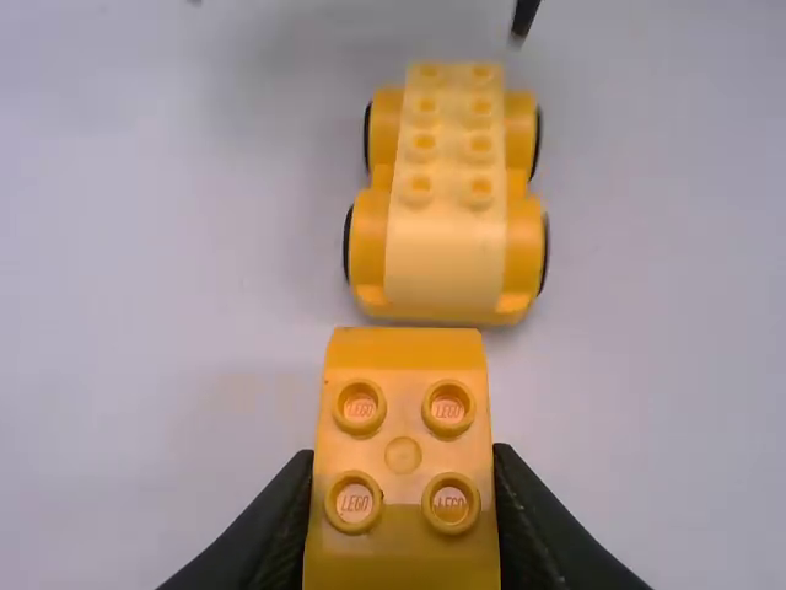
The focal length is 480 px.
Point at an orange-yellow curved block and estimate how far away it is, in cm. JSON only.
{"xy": [403, 446], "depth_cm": 8.5}
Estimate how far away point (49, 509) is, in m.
0.132
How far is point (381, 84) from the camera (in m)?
0.212
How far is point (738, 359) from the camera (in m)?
0.146
